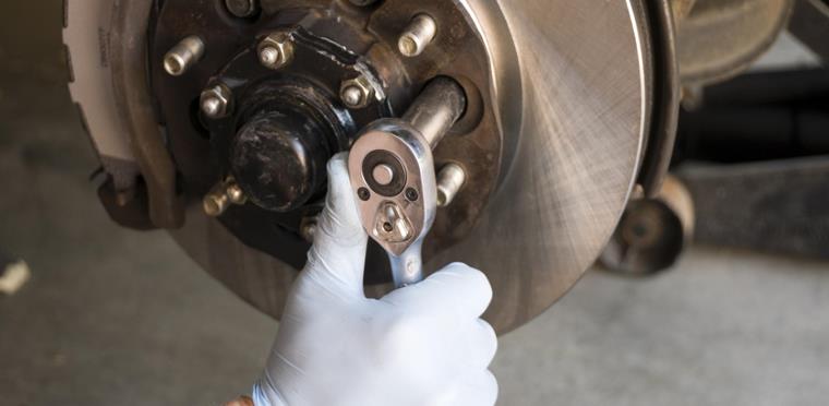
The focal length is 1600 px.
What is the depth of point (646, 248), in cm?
89.7
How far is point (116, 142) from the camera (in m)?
0.651
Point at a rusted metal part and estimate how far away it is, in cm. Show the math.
Pixel: (652, 231)
Endpoints: (615, 272), (688, 192)
Size in the image = sqrt((688 - 615)**2 + (272 - 192)**2) = 108 px
True size ~ 6.0 cm
Depth = focal length * true size / size in the image = 1600 * 6.0 / 108 = 88.9 cm
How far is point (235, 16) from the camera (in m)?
0.599
